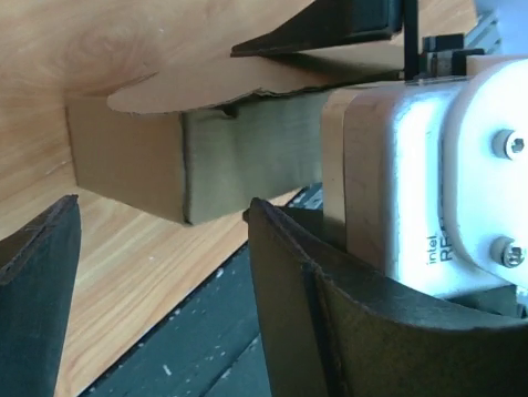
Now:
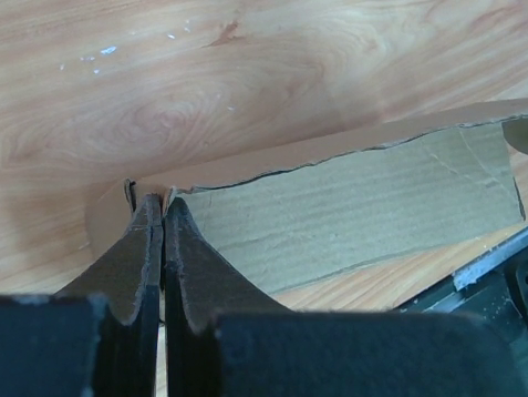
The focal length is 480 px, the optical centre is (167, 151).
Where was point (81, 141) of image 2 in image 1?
[34, 69]
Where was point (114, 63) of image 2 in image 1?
out of view
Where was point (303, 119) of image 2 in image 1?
[220, 37]
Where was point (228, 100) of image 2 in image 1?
[159, 22]
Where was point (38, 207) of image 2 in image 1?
[2, 138]
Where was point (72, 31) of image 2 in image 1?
out of view
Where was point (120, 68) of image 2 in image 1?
out of view
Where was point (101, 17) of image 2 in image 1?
out of view
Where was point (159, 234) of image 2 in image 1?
on the gripper
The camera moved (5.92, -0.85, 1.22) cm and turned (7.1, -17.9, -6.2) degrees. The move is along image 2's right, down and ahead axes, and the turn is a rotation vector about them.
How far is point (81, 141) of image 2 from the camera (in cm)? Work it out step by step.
Same point in image 1: (34, 69)
Lens distortion: small
Without the rotation = (34, 69) rotated by (-7.1, 17.9, 6.2) degrees = (194, 126)
Disparity in x = 194 - 81 = 113 px
Pixels from centre = 194 - 167 = 27 px
Depth = (focal length × move right - pixels from centre × move ahead) / disparity = (480 × 5.92 - 27 × 1.22) / 113 = (2841.6 - 32.94) / 113 = 2808.66 / 113 = 24.9 cm
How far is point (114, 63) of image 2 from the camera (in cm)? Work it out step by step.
Same point in image 1: out of view, so can't triangulate
Depth by eye ≈ 25.9 cm
